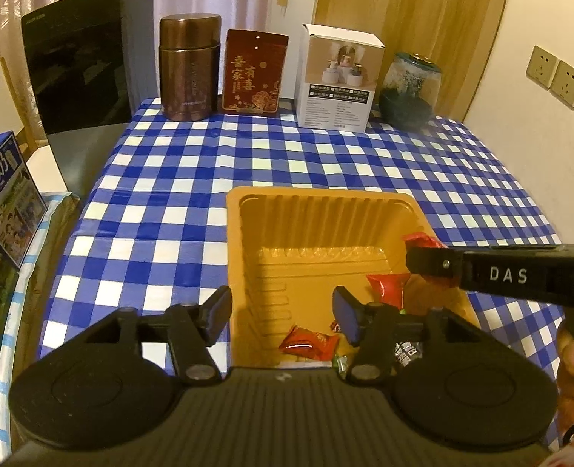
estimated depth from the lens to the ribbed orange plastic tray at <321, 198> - 11.1 inches
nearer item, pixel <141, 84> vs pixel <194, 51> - pixel <194, 51>
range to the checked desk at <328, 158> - 17.3 inches
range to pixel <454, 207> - 15.8 inches
